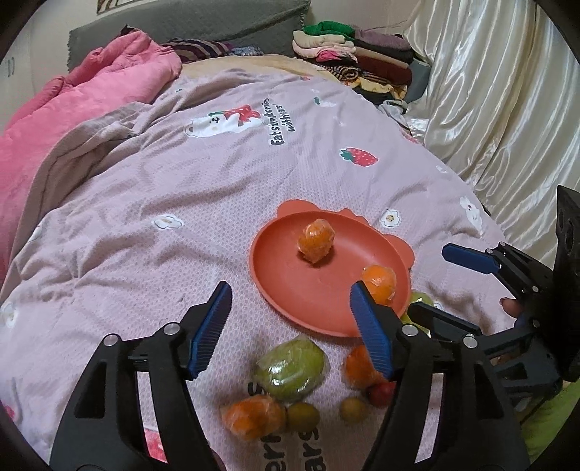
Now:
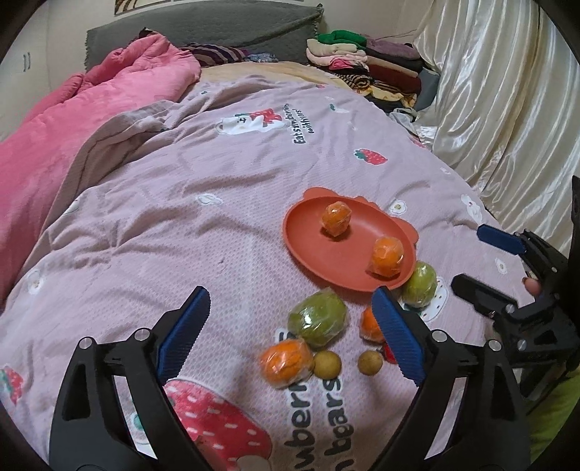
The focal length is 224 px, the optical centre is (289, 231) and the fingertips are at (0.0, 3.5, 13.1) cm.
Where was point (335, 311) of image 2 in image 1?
[310, 364]
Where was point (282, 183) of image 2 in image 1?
[254, 195]
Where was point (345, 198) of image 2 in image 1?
[327, 212]
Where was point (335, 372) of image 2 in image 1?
[312, 422]
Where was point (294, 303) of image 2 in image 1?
[264, 349]
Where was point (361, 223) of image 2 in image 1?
[346, 244]
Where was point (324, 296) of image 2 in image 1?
[298, 347]
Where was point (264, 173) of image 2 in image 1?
[232, 185]
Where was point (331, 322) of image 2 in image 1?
[305, 378]
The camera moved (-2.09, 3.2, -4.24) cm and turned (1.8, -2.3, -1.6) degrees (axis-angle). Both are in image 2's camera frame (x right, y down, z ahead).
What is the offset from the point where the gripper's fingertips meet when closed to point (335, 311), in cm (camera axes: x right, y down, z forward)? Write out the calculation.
In image 1: (310, 364)
Lens distortion: too large to triangulate
Depth by eye ≈ 17.4 cm
Right of the camera ≈ 3.8 cm
Down from the camera ≈ 6.6 cm
From the fingertips = (right, down, depth) - fingertips = (3.8, 6.6, 17.4) - (0.0, 3.5, 13.1) = (3.8, 3.1, 4.3) cm
Is that point where the fingertips would close? no
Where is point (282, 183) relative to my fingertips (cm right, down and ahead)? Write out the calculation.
In image 1: (254, 195)
Lens distortion: small
Without the rotation = (254, 195) rotated by (-1.8, 2.3, 1.6) degrees = (264, 202)
Shift in y = 202 - 183 = 19 px
Pixels from centre = 202 - 231 = -29 px
Depth = (focal length · move down - pixels from centre · move ahead) / shift = (224 · 3.2 - (-29) · (-4.24)) / 19 = (716.8 - 122.96) / 19 = 593.84 / 19 = 31.3 cm
Right of the camera ≈ -1.0 cm
Down from the camera ≈ -6.9 cm
From the fingertips = (right, down, depth) - fingertips = (-1.0, -6.9, 31.3) - (0.0, 3.5, 13.1) = (-1.0, -10.4, 18.2) cm
Is that point where the fingertips would close? no
